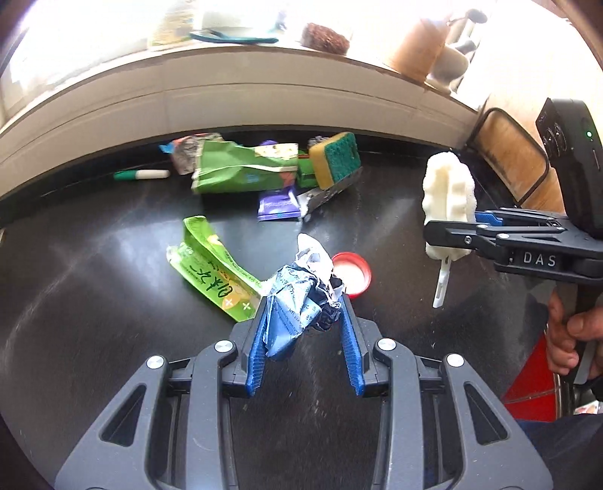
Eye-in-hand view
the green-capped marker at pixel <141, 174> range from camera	269 mm.
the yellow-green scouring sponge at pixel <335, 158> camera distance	296 mm.
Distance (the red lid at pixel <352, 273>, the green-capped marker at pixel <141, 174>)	322 mm.
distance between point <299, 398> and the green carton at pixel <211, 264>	149 mm.
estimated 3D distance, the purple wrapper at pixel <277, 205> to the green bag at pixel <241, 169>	64 mm.
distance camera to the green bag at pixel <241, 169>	255 mm.
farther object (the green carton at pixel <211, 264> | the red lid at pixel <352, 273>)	The red lid.
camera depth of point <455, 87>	414 mm.
